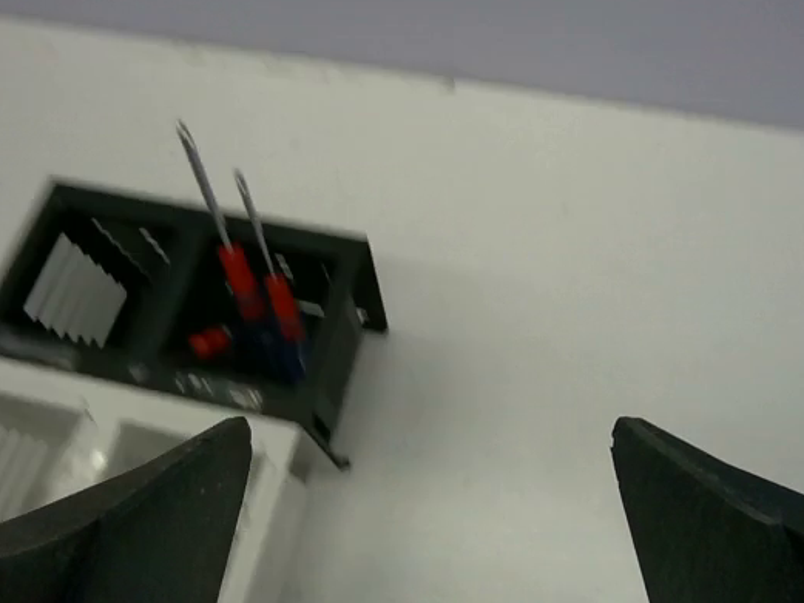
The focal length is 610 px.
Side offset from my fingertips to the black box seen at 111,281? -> Left 20.8 centimetres.
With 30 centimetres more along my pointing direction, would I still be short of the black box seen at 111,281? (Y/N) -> N.
